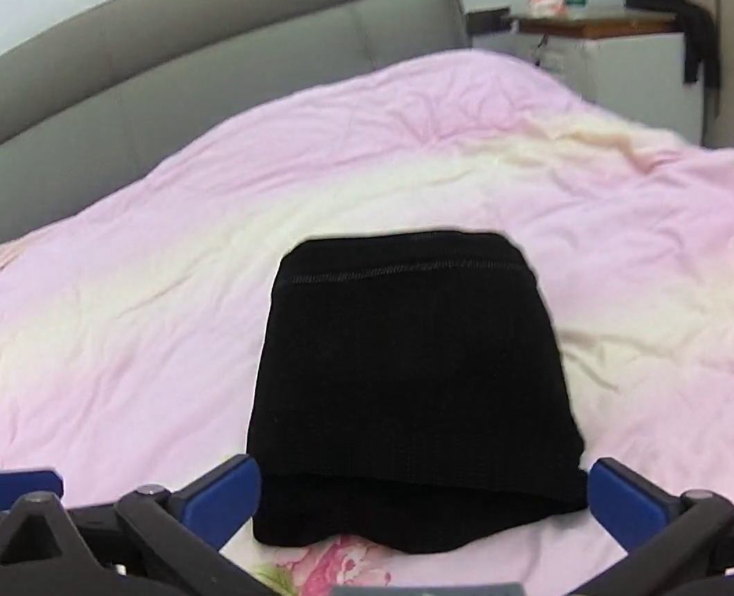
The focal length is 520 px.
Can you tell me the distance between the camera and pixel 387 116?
1000mm

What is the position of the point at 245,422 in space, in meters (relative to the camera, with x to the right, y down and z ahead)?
(-0.108, 0.106, 0.432)

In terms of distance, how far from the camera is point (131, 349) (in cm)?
56.6

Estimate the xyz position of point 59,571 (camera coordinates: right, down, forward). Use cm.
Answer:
(-4.7, 3.8, 5.8)

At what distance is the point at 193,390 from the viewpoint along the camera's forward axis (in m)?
0.483

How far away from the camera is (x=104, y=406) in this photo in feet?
1.619

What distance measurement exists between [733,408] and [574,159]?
0.501m

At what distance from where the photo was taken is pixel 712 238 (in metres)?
0.487

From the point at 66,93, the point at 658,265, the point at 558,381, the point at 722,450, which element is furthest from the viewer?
the point at 66,93

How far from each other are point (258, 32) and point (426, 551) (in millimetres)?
1366

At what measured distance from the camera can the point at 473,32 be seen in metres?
1.552

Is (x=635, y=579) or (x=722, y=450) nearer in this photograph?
(x=635, y=579)

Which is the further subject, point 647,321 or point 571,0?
point 571,0

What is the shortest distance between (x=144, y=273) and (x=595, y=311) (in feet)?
2.008

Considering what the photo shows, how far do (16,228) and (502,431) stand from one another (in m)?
1.423

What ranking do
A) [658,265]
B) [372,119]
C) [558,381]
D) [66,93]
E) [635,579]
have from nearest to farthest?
[635,579], [558,381], [658,265], [372,119], [66,93]

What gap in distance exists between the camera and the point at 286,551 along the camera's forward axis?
0.315m

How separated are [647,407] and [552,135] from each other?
1.921 feet

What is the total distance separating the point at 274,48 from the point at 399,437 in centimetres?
123.2

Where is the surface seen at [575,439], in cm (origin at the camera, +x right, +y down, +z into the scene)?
(14.2, 9.7, 32.3)

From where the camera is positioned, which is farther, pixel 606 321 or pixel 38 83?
pixel 38 83

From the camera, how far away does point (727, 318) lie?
0.383m

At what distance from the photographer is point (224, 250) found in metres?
0.710
